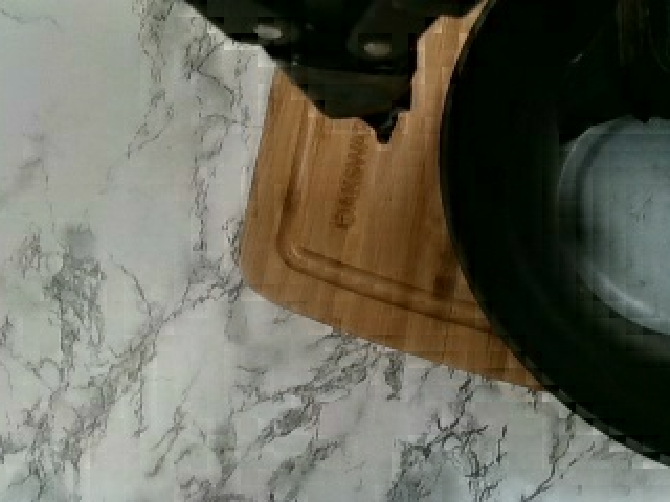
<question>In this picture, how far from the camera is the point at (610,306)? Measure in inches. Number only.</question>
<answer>8.8</answer>
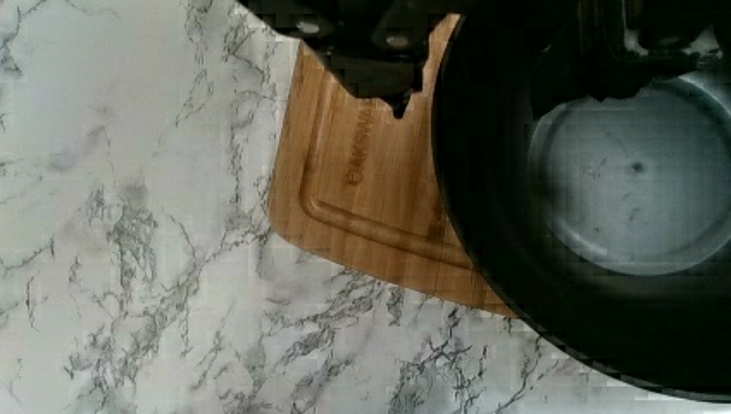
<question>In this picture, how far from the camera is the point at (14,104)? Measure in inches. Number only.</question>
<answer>12.3</answer>
